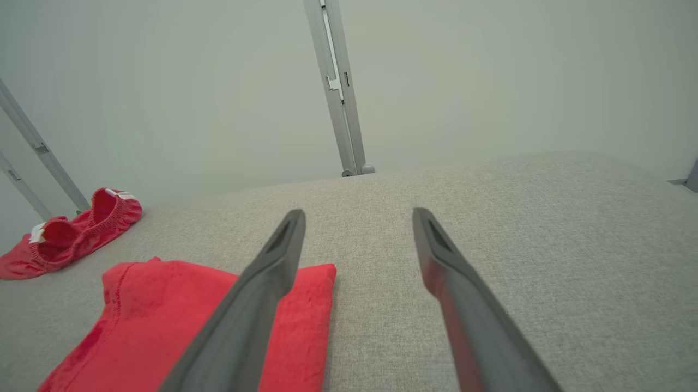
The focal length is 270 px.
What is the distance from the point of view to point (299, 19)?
24.77 inches

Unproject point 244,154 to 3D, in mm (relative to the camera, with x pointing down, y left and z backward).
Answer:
(-124, 318, -815)

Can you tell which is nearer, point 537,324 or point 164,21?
point 537,324

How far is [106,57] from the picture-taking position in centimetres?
70.0

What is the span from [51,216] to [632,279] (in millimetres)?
1381

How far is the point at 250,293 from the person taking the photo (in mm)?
70

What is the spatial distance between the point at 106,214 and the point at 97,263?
0.115 meters

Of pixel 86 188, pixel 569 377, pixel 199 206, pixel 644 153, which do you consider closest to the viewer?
pixel 569 377

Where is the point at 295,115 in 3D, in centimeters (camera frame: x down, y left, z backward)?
(-22.2, 14.6, -74.3)

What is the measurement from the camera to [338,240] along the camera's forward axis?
0.309 m

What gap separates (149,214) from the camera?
1.617 ft

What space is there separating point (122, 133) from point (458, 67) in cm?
98.8

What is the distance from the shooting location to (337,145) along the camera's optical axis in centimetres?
77.9

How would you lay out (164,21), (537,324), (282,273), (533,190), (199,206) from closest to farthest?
(282,273) < (537,324) < (533,190) < (199,206) < (164,21)

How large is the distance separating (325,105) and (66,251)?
594mm

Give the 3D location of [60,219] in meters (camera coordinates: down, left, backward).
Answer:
(0.036, 0.436, -0.386)

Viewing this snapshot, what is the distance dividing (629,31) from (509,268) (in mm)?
743

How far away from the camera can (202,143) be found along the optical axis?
2.644 ft

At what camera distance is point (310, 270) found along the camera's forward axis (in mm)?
245

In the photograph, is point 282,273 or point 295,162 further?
point 295,162

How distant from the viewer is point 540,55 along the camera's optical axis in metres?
0.621

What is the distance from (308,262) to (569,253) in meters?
0.249

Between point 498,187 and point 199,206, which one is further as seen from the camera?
point 199,206
